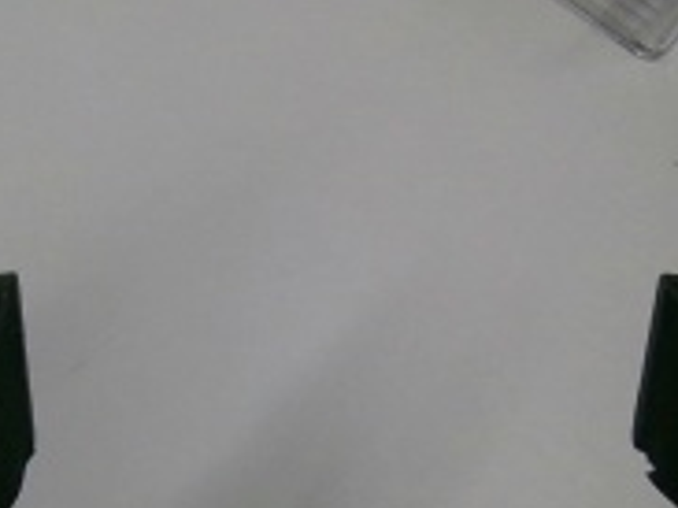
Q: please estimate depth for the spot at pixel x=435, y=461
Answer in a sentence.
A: The photo places the spot at pixel x=435, y=461 at a depth of 7.6 in.
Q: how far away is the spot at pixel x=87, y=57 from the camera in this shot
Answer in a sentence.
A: Judging by eye, the spot at pixel x=87, y=57 is 9.2 in from the camera.
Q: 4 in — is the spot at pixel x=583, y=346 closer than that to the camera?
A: No
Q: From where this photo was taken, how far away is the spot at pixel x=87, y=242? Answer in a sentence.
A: The range from the camera to the spot at pixel x=87, y=242 is 7.9 in.
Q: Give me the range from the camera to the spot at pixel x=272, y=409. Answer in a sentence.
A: Relative to the camera, the spot at pixel x=272, y=409 sits at a depth of 7.4 in.
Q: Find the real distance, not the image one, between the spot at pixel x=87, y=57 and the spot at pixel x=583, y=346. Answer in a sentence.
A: From the spot at pixel x=87, y=57 to the spot at pixel x=583, y=346 it is 6.4 in.
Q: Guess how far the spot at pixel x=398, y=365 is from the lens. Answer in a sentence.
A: The spot at pixel x=398, y=365 is at a depth of 8.1 in.
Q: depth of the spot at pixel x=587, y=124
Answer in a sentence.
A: From the viewpoint of this photo, the spot at pixel x=587, y=124 is 10.8 in away.
